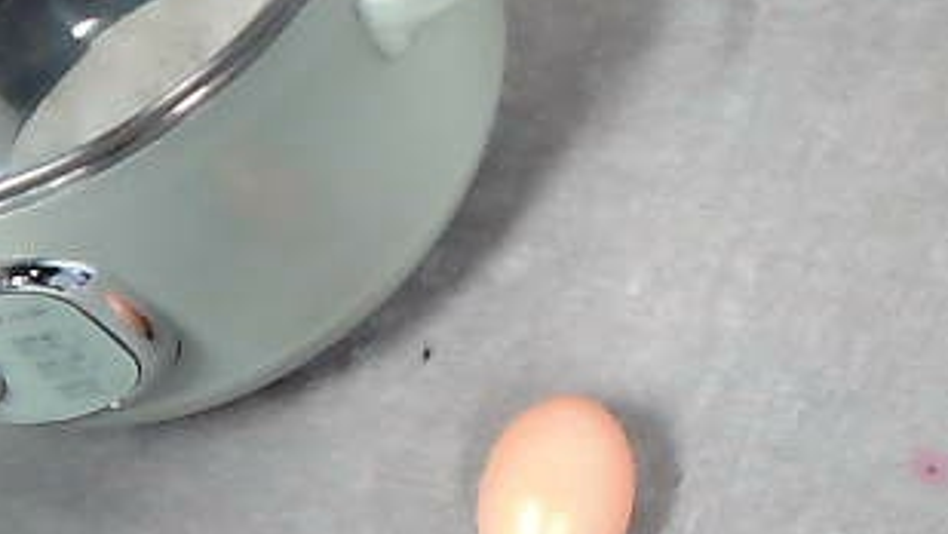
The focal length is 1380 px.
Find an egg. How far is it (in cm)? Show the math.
Pixel: (559, 486)
Endpoints: (480, 498), (633, 498)
Span in pixels = 633 − 480 = 153 px
Actual span ≈ 4.2 cm
Distance = focal length × actual span ÷ span in pixels = 1380 × 4.2 ÷ 153 = 37.9 cm
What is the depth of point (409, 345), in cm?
44.3
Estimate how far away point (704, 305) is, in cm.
42.5
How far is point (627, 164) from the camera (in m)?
0.453
